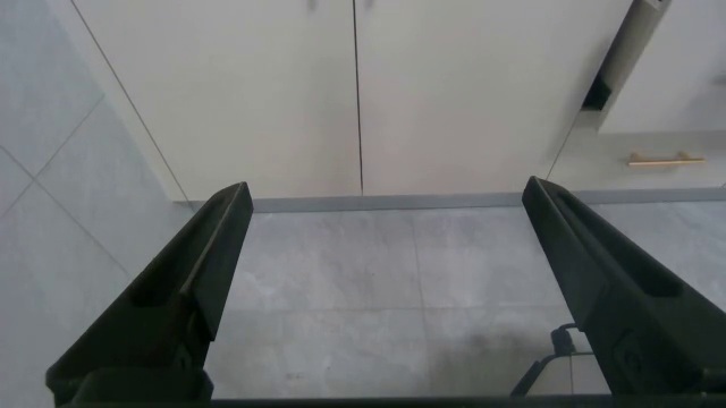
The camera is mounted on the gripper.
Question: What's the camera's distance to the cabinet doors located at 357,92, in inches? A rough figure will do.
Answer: About 26 inches

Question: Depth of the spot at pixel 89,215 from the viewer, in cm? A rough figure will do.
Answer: About 60 centimetres

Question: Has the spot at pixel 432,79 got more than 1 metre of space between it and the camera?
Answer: No

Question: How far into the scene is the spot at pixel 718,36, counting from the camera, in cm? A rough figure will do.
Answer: About 52 centimetres

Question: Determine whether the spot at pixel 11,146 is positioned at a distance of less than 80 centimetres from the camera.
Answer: Yes

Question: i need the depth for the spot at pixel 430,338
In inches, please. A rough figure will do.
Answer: About 30 inches

